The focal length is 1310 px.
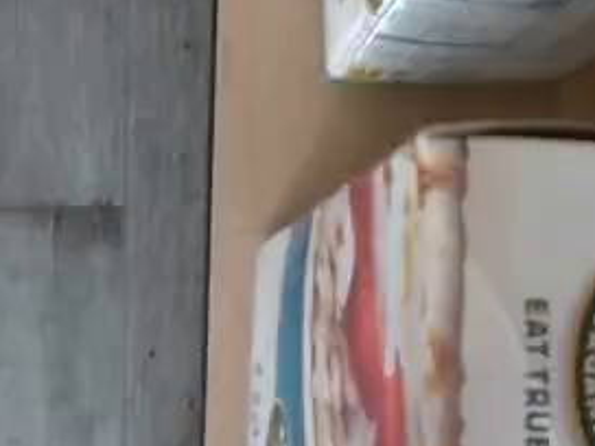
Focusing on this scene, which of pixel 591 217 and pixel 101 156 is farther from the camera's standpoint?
pixel 101 156

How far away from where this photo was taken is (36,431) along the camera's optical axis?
414 mm

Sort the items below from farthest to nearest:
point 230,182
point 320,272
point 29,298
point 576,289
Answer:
point 29,298 → point 230,182 → point 320,272 → point 576,289

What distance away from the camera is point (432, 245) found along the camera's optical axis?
0.479 ft

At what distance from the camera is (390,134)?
0.350 meters

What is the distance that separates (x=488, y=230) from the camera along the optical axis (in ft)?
0.472

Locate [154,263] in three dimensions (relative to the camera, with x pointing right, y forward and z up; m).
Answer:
(-0.045, 0.421, -0.013)

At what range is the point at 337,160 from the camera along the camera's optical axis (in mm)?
348

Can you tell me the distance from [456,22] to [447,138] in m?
0.134

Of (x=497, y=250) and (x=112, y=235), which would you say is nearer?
(x=497, y=250)

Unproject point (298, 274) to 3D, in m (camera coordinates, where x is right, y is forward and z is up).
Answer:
(0.000, 0.244, -0.009)

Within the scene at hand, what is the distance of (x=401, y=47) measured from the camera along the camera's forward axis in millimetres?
301

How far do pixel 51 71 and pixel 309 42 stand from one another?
0.110 m

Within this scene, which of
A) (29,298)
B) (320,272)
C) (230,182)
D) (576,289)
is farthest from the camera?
(29,298)

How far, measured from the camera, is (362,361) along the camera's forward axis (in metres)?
0.190

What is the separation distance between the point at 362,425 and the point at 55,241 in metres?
0.246

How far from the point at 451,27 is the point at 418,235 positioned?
5.40 inches

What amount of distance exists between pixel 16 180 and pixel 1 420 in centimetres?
7.4

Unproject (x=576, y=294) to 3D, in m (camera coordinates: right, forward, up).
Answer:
(0.031, 0.143, -0.008)

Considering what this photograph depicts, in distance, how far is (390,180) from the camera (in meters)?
0.165

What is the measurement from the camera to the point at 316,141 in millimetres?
349

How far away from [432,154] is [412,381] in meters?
0.028

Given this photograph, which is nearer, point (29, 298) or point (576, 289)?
point (576, 289)
